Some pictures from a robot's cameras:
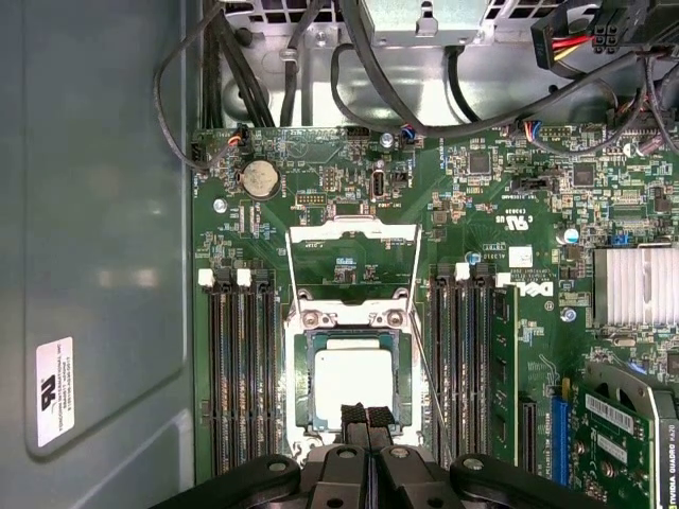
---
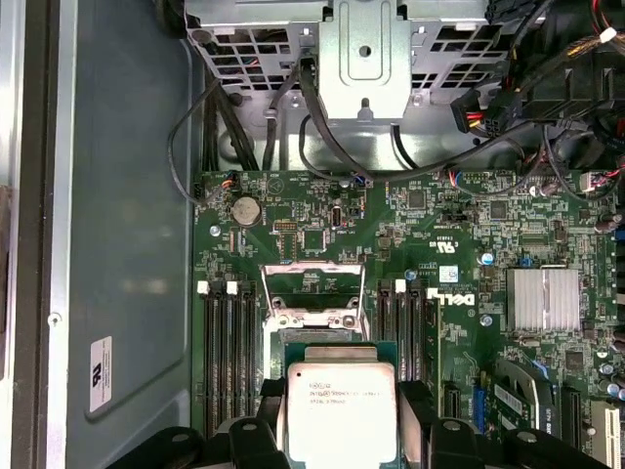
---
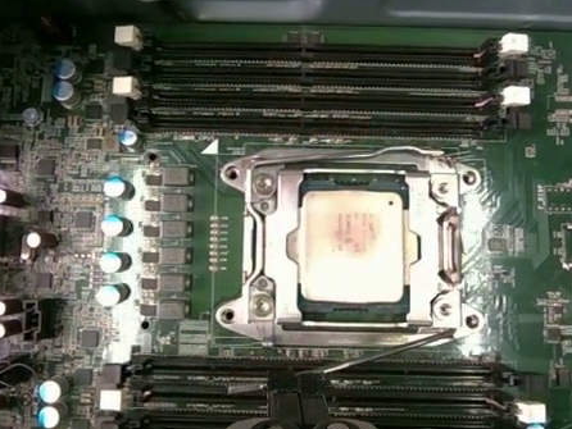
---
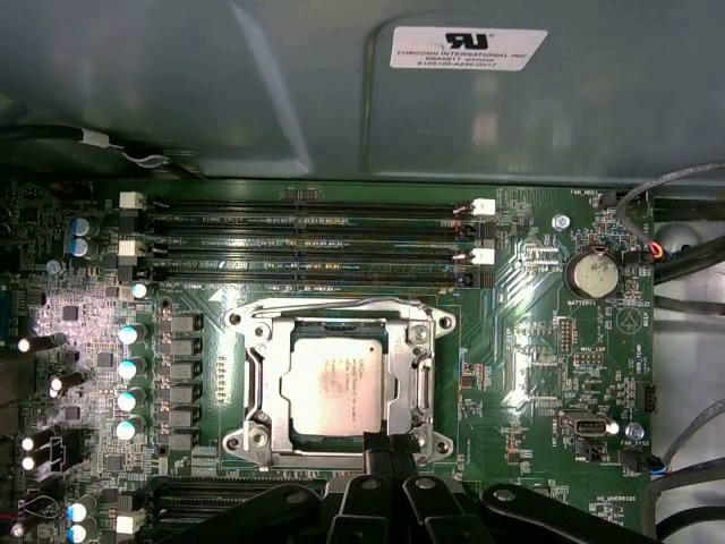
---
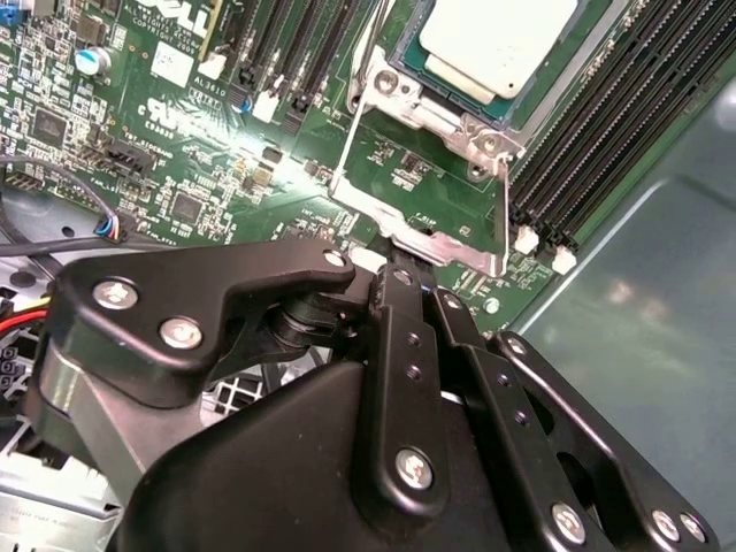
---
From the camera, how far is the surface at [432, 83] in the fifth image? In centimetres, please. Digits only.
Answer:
16.5
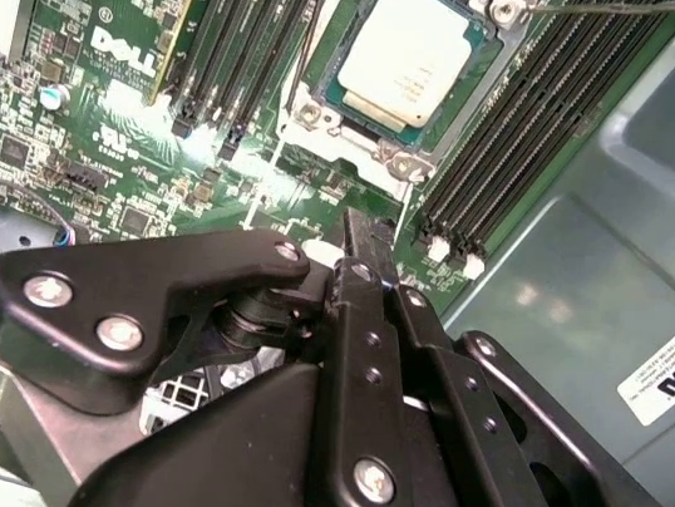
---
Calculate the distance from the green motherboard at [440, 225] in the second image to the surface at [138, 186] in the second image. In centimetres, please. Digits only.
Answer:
19.9
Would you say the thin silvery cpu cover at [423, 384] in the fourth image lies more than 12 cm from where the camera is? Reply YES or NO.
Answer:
YES
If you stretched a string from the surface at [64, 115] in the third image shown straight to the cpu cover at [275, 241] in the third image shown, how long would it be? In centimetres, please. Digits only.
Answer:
10.0
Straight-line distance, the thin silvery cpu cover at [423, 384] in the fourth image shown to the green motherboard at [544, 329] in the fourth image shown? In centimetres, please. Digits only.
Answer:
6.1
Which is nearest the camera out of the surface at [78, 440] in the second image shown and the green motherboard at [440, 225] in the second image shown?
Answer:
surface at [78, 440] in the second image shown
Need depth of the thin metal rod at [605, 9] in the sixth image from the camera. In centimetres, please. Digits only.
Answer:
15.4
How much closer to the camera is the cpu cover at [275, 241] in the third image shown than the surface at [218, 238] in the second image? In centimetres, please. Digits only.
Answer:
9.0
